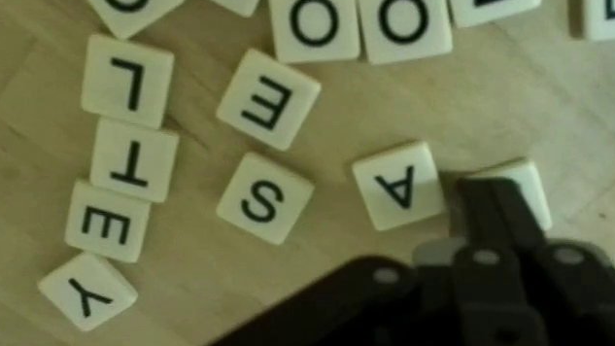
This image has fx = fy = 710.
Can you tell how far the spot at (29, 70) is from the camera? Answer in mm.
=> 170
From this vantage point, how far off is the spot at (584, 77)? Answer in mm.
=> 158
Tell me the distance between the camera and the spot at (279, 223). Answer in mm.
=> 177
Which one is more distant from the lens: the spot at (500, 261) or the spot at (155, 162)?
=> spot at (155, 162)
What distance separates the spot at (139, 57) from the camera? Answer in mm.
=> 162
